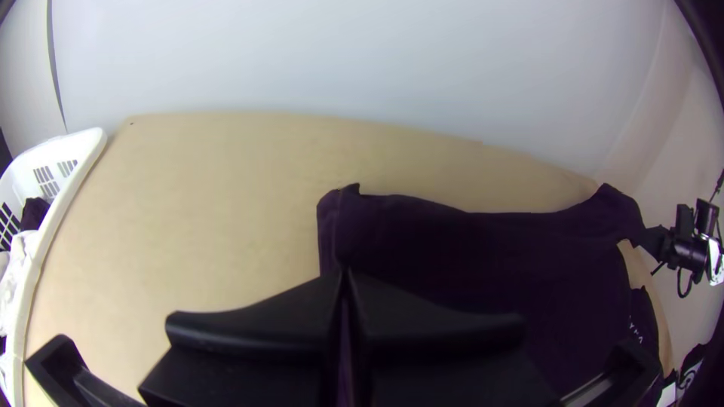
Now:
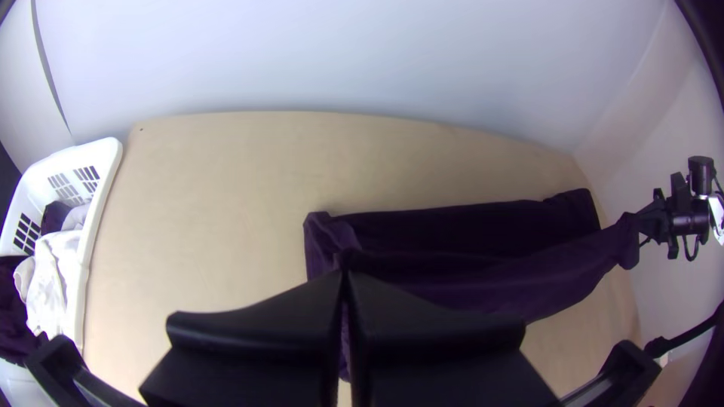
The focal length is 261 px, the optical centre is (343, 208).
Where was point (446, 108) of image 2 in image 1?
[469, 124]
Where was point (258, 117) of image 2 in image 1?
[264, 116]
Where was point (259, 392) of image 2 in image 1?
on the gripper
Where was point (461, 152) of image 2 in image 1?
[493, 165]
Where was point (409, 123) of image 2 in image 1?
[435, 134]
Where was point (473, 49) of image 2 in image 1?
[496, 58]
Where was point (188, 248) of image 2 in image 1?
[158, 256]
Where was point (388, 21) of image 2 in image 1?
[410, 23]
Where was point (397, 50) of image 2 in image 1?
[419, 56]
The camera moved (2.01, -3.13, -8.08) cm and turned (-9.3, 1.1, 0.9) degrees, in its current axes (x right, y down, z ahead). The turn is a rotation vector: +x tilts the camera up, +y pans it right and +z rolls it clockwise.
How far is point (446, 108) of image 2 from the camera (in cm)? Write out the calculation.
In image 1: (469, 124)
Lens distortion: too large to triangulate
Depth by eye ~ 56.1 cm
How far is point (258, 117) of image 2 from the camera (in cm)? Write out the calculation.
In image 1: (264, 116)
Lens distortion: too large to triangulate
Depth by eye ~ 39.3 cm
